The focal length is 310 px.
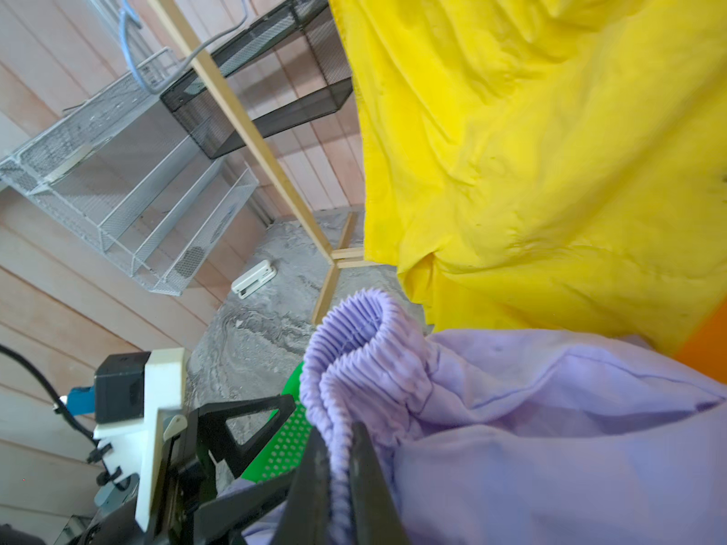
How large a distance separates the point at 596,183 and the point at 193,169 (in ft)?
2.243

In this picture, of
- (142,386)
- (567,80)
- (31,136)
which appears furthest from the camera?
(31,136)

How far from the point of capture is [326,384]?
0.100 meters

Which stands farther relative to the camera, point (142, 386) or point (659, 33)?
point (142, 386)

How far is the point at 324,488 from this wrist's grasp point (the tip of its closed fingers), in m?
0.029

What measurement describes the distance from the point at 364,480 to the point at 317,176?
28.94 inches

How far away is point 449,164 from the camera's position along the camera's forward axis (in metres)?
0.360

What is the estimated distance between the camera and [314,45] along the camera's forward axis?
1.308 feet

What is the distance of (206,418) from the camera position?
0.785 ft

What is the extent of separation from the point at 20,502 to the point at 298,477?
0.751 metres

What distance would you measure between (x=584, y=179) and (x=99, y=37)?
846mm

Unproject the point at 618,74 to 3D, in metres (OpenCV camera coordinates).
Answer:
(0.112, -0.081, 0.142)

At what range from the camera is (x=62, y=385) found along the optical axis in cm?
50.9

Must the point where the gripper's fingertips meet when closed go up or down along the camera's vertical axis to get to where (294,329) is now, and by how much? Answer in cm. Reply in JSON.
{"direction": "down", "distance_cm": 5.4}

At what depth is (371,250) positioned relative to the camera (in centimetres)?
53.1

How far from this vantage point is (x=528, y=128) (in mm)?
255

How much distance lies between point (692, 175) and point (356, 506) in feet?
0.703

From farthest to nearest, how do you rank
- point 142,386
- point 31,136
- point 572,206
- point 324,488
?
point 31,136 > point 572,206 > point 142,386 > point 324,488

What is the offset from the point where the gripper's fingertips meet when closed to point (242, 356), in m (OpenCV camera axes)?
(-0.239, 0.108, 0.502)

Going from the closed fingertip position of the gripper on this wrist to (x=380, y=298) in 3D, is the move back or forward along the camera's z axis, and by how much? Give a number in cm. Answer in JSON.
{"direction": "forward", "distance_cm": 2.3}

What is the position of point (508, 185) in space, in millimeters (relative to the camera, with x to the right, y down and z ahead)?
(123, -70, 271)

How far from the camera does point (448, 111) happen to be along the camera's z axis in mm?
348

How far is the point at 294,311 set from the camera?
0.616 metres

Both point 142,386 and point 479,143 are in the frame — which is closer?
point 142,386

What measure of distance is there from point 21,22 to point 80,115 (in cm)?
20.2

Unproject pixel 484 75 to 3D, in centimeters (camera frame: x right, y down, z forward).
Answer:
(11.0, -17.0, 28.9)

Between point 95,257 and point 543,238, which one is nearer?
point 543,238
